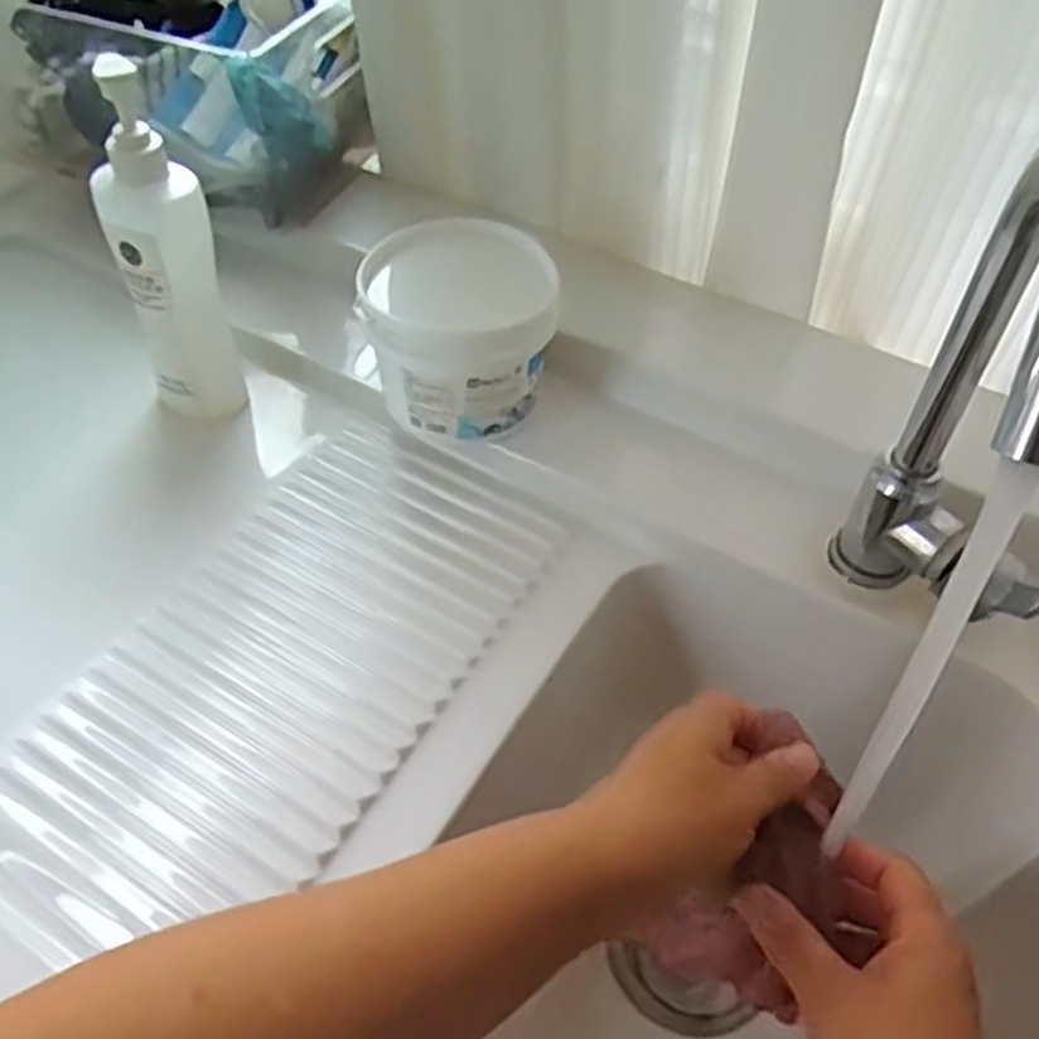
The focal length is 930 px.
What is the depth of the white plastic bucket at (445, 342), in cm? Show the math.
Endpoints: (457, 217), (457, 439)
Actual size ~ 14.8 cm
Size in pixels = 439 - 217 = 222 px
Depth = focal length * actual size / size in pixels = 930 * 14.8 / 222 = 62.0 cm
